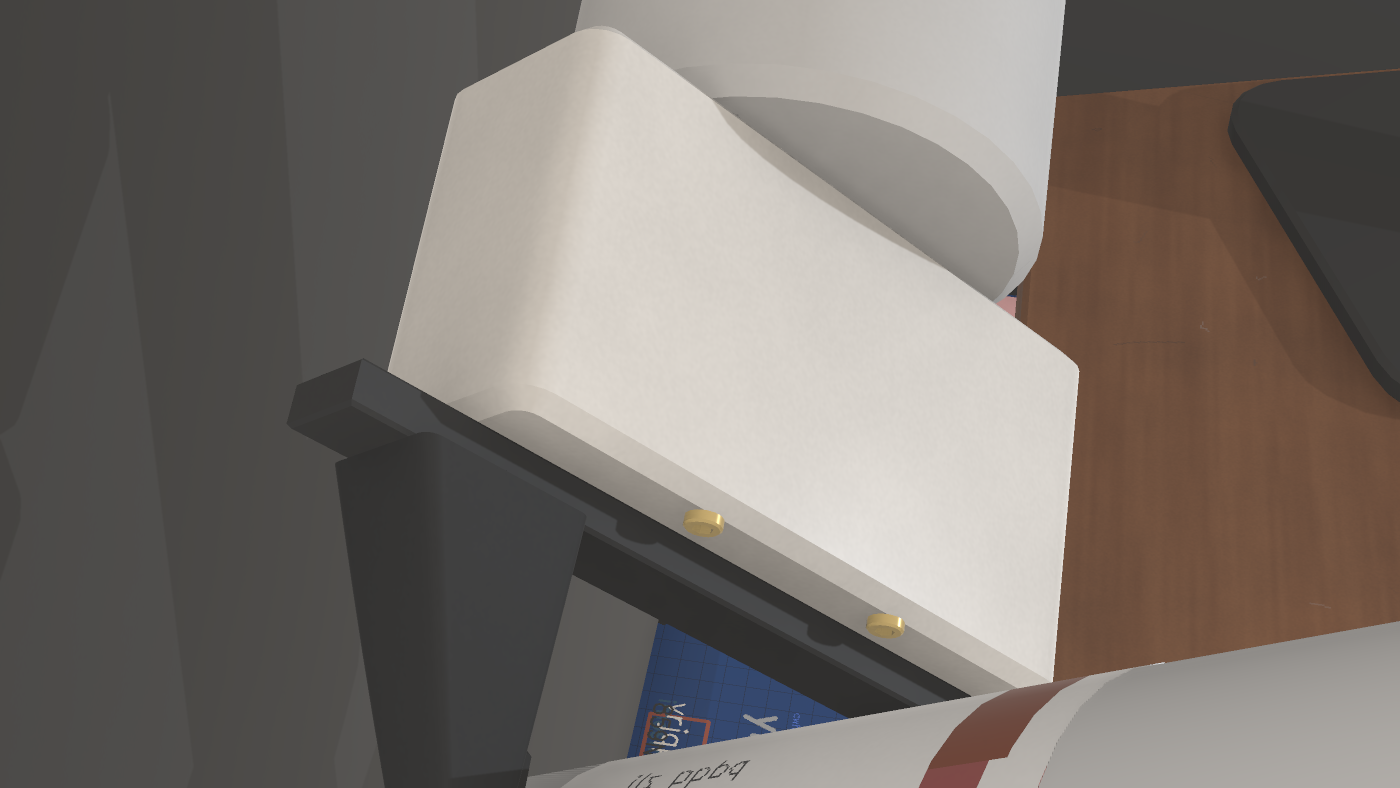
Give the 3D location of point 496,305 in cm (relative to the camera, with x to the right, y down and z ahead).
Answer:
(-2.4, -1.0, 26.2)

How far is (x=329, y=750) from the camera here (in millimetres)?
587

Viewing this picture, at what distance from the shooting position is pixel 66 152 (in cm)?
35.6

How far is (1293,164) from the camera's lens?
0.74 meters

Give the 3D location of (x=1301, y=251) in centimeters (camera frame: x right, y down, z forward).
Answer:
(19.3, -4.6, 72.0)

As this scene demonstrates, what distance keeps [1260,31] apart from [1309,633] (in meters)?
0.18

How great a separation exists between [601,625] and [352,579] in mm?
887

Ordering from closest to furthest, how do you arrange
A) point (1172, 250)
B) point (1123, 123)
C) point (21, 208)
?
point (21, 208)
point (1172, 250)
point (1123, 123)

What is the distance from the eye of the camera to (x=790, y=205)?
0.956ft

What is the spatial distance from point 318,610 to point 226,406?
0.11 meters

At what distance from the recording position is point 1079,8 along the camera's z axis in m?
0.64

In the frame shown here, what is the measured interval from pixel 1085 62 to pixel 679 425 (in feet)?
1.35

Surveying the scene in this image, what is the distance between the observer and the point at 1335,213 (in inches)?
28.57

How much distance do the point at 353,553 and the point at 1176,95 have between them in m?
0.58

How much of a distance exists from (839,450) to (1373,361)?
0.43 metres

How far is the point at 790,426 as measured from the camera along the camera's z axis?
0.922 feet

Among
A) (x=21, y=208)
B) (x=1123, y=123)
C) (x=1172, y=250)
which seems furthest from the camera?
(x=1123, y=123)

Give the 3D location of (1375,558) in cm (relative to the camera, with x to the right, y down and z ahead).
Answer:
(18.8, 4.6, 62.6)

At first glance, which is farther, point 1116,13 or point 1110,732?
point 1116,13

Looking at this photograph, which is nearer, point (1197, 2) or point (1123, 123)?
point (1197, 2)

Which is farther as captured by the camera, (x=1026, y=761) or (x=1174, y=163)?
(x=1174, y=163)

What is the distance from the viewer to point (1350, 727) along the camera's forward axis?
0.18 meters

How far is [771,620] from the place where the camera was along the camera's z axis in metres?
0.28
